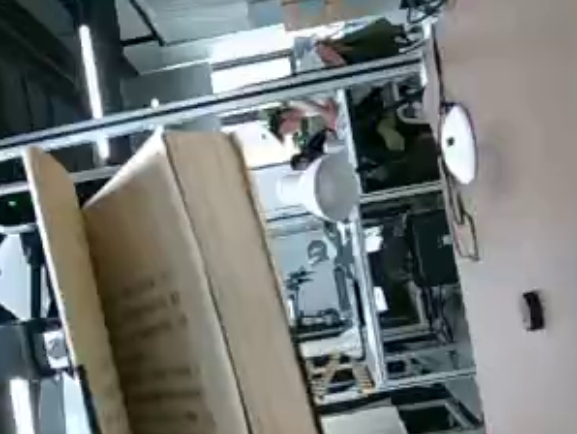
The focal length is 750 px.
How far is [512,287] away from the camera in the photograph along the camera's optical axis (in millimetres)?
1185

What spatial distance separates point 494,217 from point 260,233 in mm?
1118

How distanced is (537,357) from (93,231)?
3.347 ft

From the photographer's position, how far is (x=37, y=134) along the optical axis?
162.1 centimetres

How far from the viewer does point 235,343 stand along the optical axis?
15.8 centimetres

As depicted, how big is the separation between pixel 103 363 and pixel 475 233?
1265mm

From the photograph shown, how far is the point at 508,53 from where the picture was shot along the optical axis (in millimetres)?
1035

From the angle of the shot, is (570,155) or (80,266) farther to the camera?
(570,155)

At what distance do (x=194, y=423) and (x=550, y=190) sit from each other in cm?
84.7

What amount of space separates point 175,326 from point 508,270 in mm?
1095

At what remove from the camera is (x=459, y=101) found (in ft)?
4.48

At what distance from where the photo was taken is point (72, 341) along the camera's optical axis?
0.18m

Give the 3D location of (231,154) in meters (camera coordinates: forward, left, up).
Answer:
(0.171, 0.013, 0.014)

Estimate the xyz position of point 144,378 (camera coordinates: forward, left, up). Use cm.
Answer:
(18.5, 3.6, -4.1)

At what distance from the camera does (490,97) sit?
115.6 centimetres

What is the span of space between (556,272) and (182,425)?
864 mm

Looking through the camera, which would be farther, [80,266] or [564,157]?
[564,157]

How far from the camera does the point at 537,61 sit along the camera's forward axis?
36.37 inches

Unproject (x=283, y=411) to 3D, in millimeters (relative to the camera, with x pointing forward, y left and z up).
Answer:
(157, 1, -42)

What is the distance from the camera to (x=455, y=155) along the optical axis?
4.396 ft
